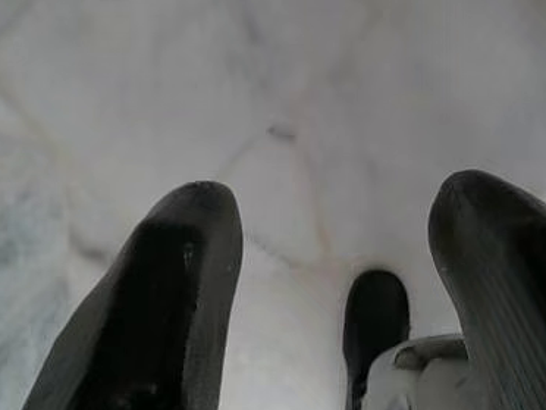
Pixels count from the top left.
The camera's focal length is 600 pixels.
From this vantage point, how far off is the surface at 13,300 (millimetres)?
721 millimetres
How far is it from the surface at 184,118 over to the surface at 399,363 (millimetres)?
431 millimetres
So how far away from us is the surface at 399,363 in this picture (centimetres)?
37.9 centimetres
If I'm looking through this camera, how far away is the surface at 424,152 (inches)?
27.0 inches
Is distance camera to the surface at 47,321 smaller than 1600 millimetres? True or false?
true
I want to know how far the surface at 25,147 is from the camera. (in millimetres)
726 millimetres
